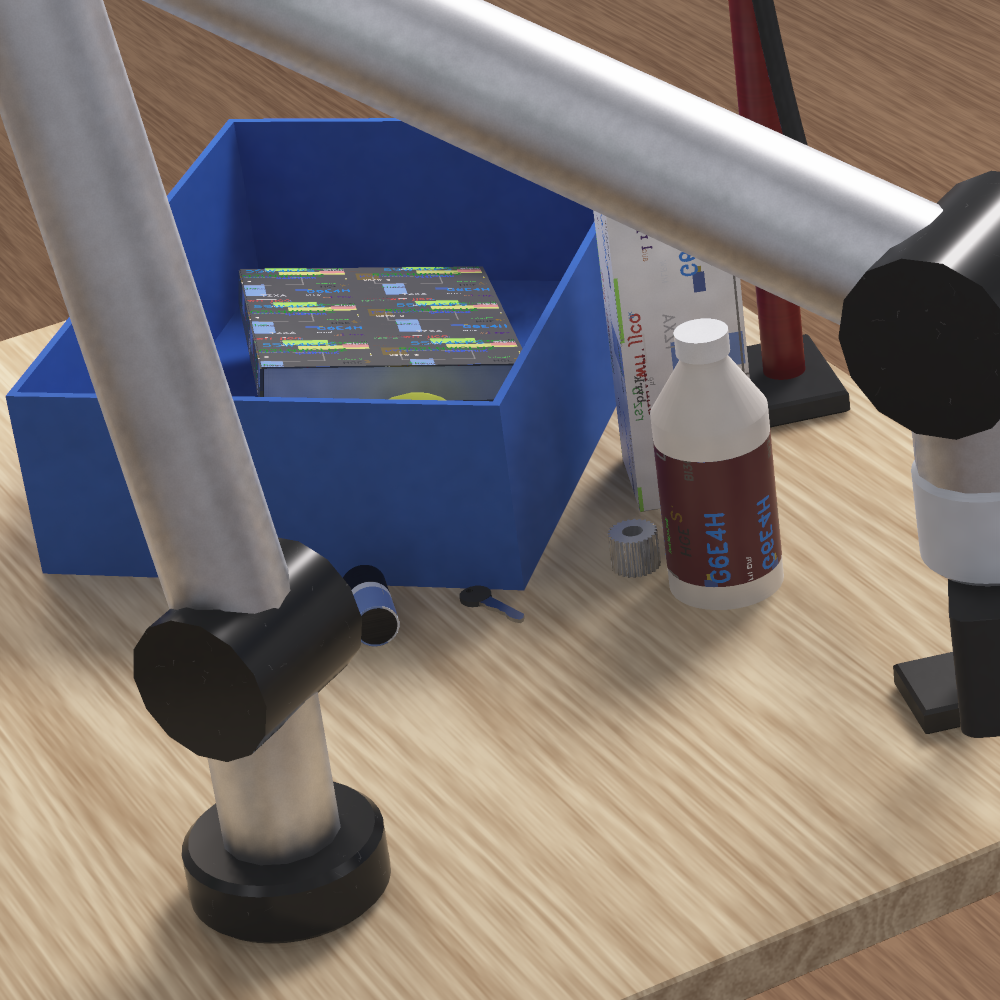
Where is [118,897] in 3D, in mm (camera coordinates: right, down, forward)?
(-195, 203, 1810)

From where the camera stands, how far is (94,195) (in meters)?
1.607

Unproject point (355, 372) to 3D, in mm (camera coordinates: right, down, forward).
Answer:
(-86, -76, 2114)

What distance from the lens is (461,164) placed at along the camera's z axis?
2358 mm

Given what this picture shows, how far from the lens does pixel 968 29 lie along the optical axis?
502.7 centimetres

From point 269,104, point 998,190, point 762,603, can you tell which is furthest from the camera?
point 269,104

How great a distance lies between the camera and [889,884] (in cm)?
174.0

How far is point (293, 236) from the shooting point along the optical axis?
242.0 cm

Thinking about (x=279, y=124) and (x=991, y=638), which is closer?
(x=991, y=638)

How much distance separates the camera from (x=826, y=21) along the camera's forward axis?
16.791ft

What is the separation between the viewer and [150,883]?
1.818 m

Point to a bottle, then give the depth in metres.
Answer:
(715,476), 1.946 metres

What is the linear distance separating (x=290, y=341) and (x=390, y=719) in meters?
0.324

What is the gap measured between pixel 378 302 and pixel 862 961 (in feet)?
3.677

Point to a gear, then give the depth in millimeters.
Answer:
[634,548], 2023 millimeters

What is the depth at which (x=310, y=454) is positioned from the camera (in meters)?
2.025

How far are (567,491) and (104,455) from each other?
276 mm

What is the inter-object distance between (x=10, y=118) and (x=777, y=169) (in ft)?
1.256

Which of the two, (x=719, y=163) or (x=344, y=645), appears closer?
(x=719, y=163)
